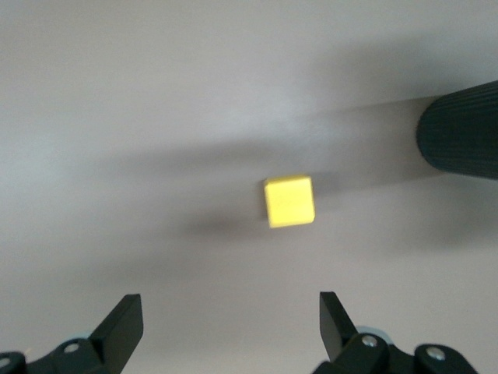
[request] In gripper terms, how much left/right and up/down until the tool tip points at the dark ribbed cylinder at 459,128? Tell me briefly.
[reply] Translate 21.7 cm to the right and 10.2 cm up.
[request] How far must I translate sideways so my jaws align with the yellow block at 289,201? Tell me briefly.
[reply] Around 5.6 cm to the right.
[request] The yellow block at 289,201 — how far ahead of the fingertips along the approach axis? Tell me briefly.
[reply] 18.7 cm ahead.
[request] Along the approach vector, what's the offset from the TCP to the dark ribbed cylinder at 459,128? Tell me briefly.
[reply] Roughly 14.0 cm ahead of the tips.
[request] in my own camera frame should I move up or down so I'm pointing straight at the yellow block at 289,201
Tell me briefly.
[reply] Up from the camera's view.
